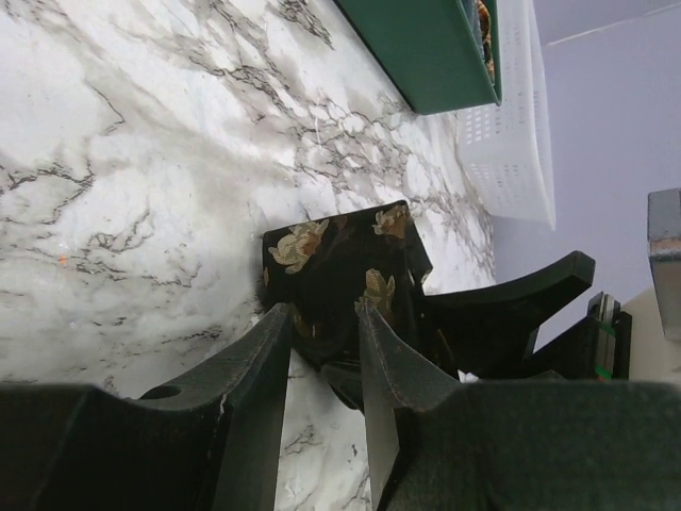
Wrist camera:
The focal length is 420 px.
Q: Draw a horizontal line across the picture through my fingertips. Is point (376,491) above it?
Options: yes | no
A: no
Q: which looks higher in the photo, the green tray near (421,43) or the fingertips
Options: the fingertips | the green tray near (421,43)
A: the green tray near (421,43)
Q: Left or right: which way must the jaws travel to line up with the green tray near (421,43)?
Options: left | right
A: right
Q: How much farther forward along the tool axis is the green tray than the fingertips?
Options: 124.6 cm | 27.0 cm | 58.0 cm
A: 27.0 cm
